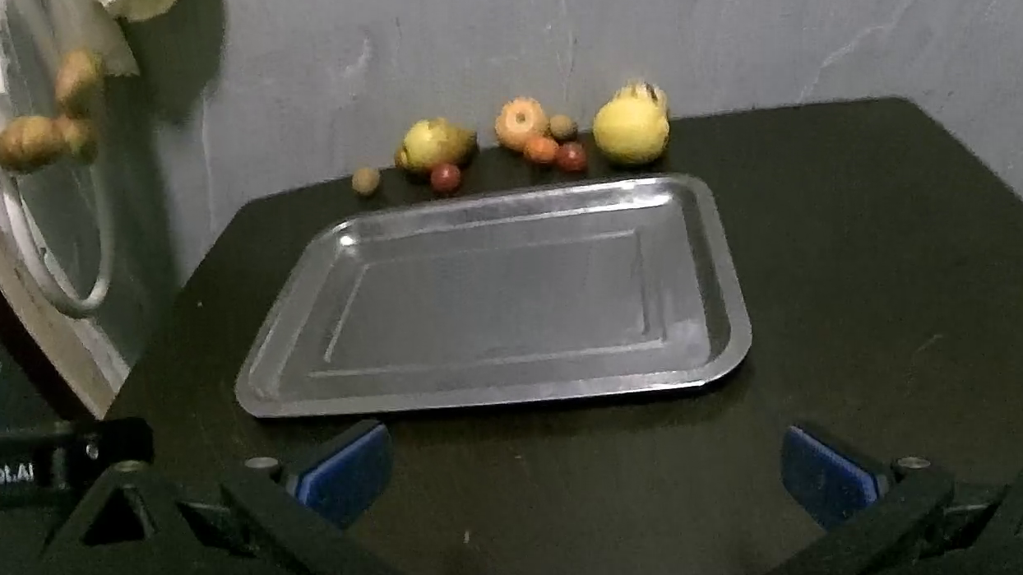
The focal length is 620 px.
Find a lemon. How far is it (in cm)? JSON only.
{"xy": [631, 130], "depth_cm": 44.1}
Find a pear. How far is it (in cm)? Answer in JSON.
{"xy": [432, 142], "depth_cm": 48.4}
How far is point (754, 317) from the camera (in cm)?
32.9
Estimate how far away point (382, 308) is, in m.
0.39
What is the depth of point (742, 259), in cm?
36.6
